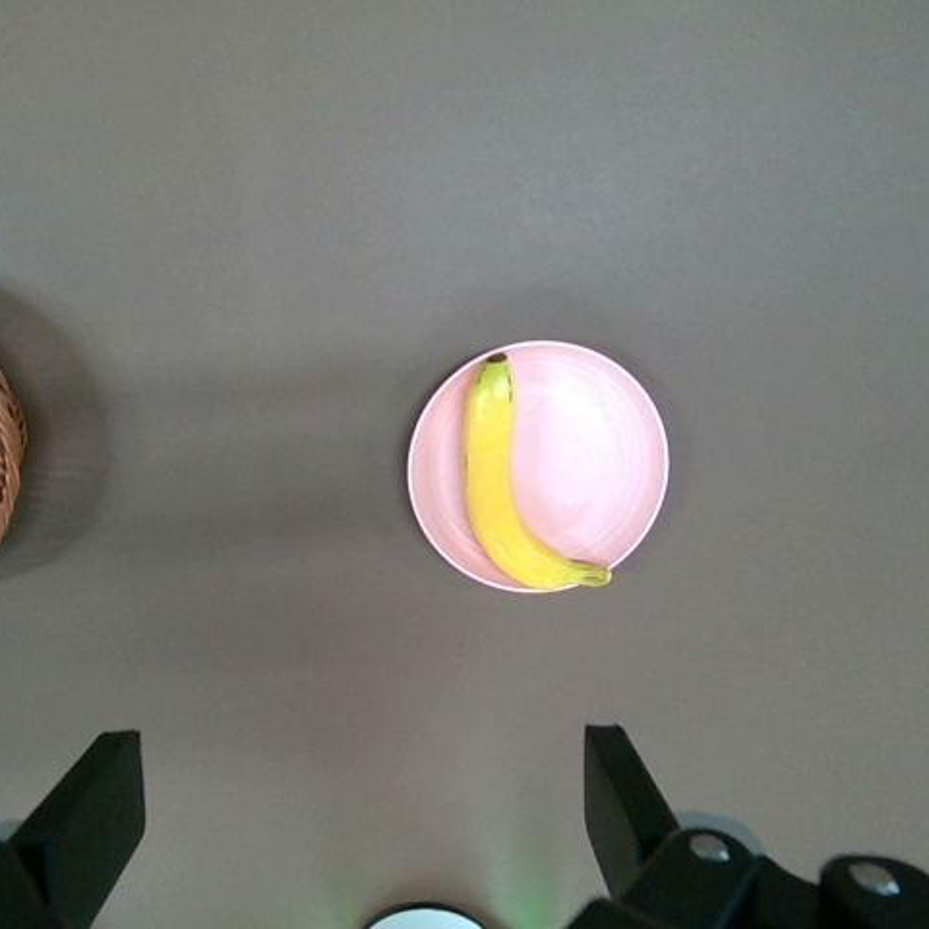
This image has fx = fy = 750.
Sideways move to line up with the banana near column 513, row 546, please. 0.092 m right, roughly.
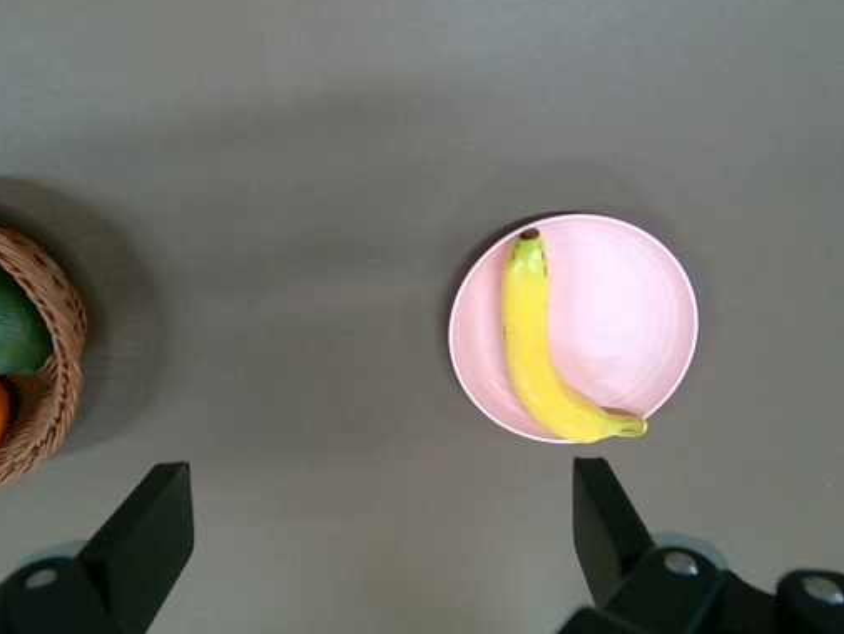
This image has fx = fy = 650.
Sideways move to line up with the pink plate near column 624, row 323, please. 0.179 m right, roughly.
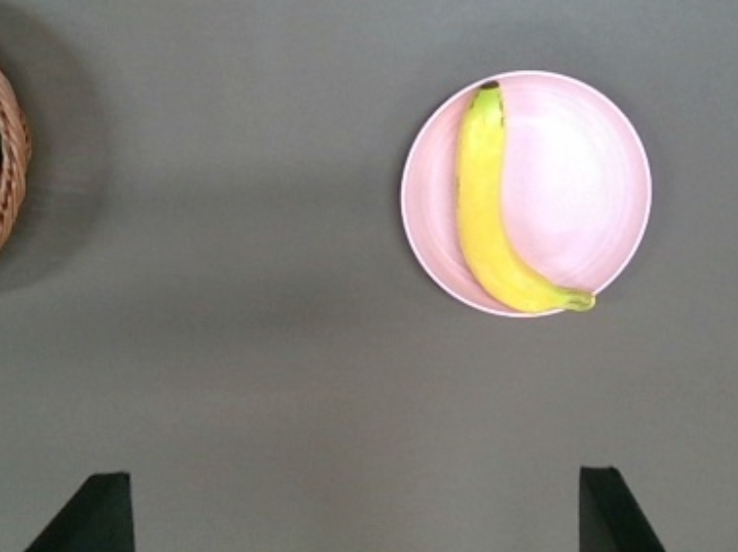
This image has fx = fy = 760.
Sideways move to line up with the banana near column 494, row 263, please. 0.085 m right, roughly.
